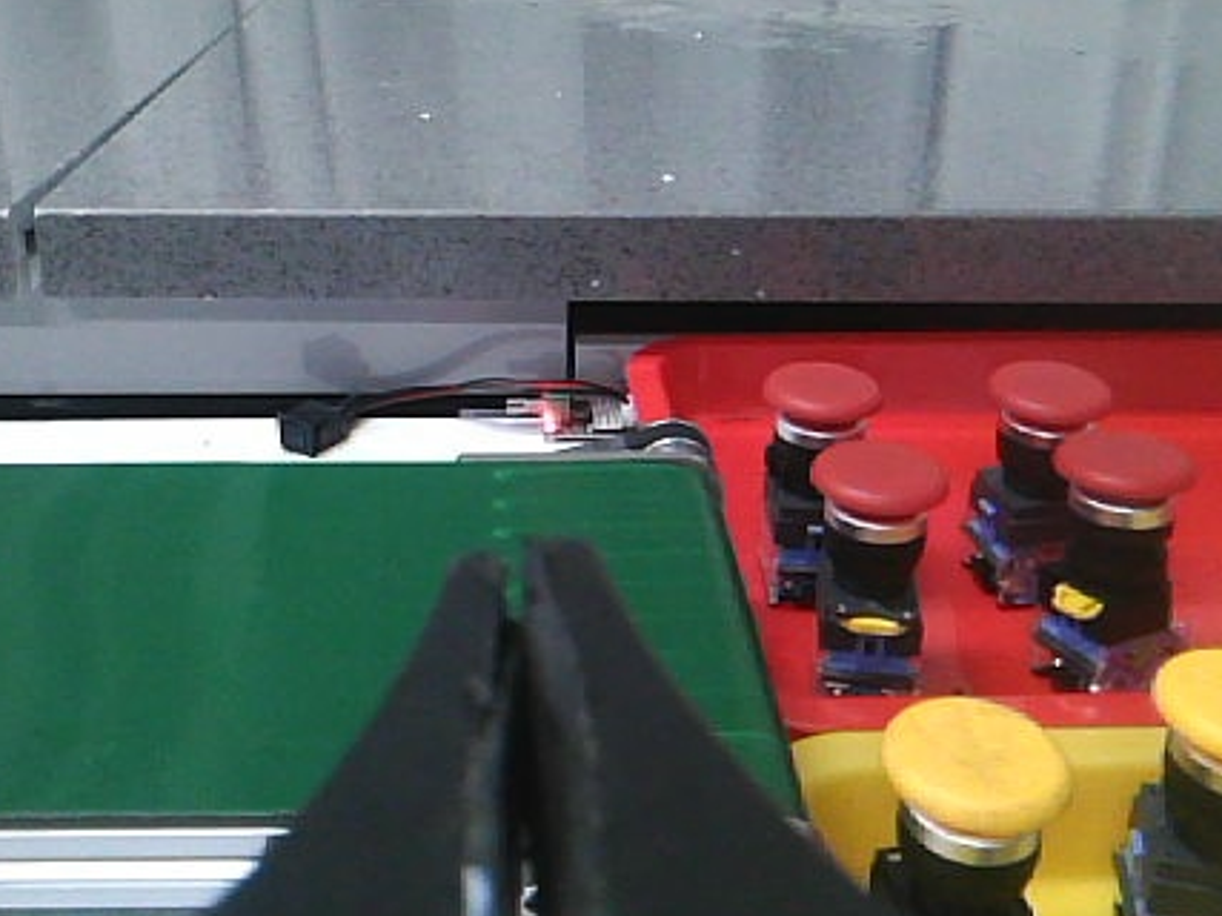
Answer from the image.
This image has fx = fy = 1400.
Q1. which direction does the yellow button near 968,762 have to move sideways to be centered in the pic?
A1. Left.

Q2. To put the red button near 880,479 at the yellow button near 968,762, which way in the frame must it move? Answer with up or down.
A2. Down.

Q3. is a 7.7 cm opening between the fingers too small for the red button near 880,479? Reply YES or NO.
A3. NO.

